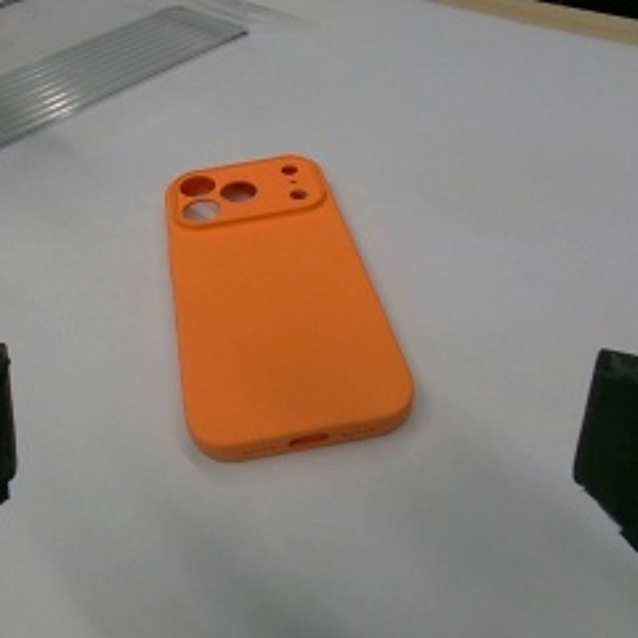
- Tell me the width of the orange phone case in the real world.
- 7.3 centimetres.
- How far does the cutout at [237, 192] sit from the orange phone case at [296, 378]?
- 11.4 centimetres.
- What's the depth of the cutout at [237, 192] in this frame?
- 27.0 centimetres.
